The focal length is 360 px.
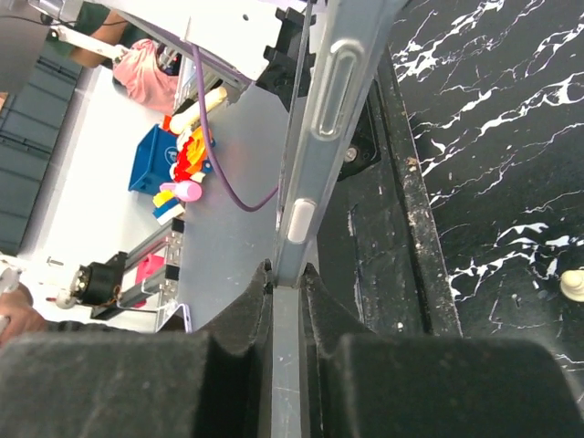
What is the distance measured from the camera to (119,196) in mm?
2321

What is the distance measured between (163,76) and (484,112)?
1168 millimetres

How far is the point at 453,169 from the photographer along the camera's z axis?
1.123 feet

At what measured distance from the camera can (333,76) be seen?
7.3cm

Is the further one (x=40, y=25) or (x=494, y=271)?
(x=40, y=25)

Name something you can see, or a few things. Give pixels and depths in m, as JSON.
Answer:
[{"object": "case", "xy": [321, 127], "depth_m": 0.082}]

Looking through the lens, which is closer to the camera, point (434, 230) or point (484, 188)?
point (484, 188)

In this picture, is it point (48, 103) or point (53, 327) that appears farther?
point (48, 103)

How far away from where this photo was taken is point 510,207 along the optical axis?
0.29 metres

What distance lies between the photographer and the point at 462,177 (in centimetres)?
33.3

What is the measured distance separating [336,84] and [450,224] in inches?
11.36

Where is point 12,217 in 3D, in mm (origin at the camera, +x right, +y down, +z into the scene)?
(-1504, -27, 1898)

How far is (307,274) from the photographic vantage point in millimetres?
127

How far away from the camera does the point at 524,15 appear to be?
1.096ft

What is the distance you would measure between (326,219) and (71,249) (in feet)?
6.76

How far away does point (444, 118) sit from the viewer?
1.199ft

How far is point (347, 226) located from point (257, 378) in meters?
0.36

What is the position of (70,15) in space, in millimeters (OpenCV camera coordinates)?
(-455, -426, 725)
